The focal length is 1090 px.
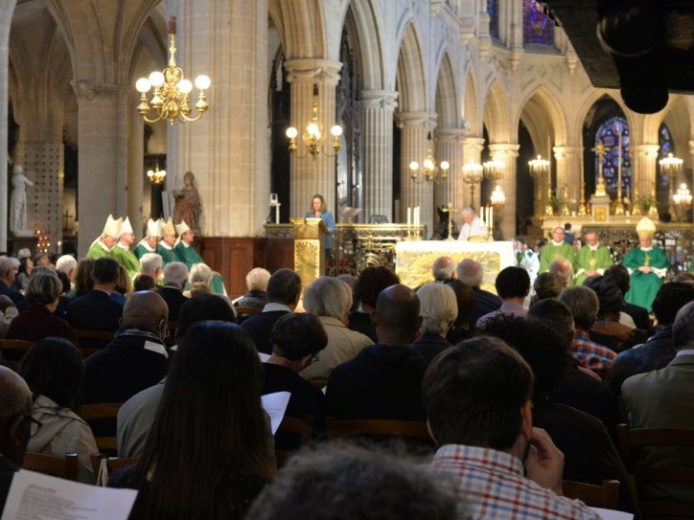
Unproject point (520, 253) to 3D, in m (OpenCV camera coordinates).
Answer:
(3.34, -0.13, 20.88)

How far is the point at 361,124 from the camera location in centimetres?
2799

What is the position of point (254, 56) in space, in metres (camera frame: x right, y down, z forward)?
(-1.58, -3.50, 18.50)

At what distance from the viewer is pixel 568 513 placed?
2179 millimetres

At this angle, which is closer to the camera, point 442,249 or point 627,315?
point 627,315

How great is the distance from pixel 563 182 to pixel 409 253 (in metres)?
25.4

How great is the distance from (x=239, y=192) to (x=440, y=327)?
13.0 metres

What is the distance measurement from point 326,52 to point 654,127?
20.7 m

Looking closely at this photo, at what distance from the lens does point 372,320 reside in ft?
22.4

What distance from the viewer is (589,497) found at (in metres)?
2.87

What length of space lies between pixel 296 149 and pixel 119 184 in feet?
15.4

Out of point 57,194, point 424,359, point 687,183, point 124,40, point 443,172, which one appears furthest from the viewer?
point 687,183

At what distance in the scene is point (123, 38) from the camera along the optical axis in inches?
979

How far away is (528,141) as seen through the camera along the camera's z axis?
4434 cm

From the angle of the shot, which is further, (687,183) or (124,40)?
(687,183)

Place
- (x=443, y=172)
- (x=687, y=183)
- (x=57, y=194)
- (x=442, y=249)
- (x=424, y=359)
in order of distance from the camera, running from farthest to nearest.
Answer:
(x=687, y=183) > (x=443, y=172) > (x=57, y=194) > (x=442, y=249) > (x=424, y=359)

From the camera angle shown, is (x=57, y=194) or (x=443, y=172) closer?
(x=57, y=194)

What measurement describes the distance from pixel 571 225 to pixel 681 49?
1068 inches

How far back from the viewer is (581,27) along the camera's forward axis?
1527 mm

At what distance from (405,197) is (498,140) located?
9622 millimetres

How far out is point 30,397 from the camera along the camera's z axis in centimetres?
304

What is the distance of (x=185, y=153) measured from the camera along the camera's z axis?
59.4ft

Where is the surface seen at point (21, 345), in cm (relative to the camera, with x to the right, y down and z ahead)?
(-175, 46, 586)
